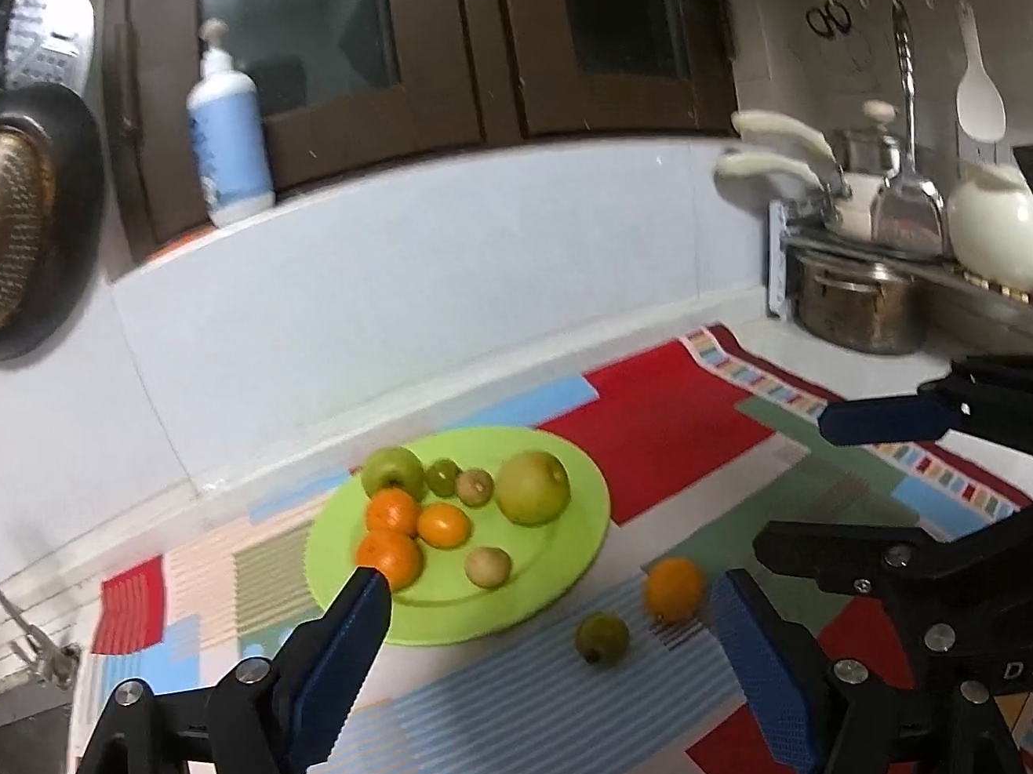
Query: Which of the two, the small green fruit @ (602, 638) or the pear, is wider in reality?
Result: pear
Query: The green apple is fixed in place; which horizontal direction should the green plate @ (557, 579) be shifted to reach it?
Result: left
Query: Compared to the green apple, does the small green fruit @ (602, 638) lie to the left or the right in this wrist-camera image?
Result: right
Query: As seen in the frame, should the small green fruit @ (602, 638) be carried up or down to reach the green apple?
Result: up
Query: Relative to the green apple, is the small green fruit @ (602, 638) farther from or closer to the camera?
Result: closer
